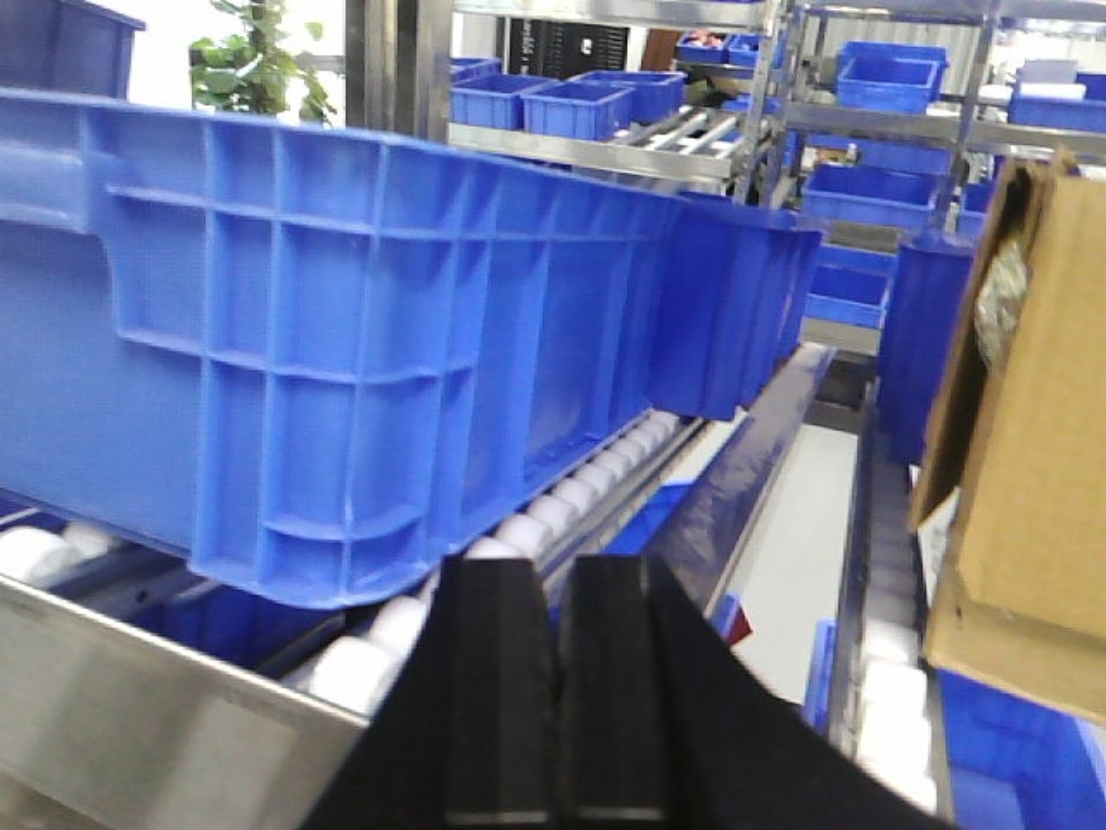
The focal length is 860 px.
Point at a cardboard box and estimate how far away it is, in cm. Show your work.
Pixel: (1020, 450)
Endpoints: (1008, 166), (1008, 690)
Span in the image = 690 − 166 = 524 px
Physical span ≈ 20.2 cm
Depth = focal length × physical span ÷ span in the image = 860 × 20.2 ÷ 524 = 33.2 cm
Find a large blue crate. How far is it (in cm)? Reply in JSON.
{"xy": [348, 331], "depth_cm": 29.2}
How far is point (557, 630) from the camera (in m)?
0.098
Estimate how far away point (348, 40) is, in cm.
92.6
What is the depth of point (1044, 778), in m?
0.973
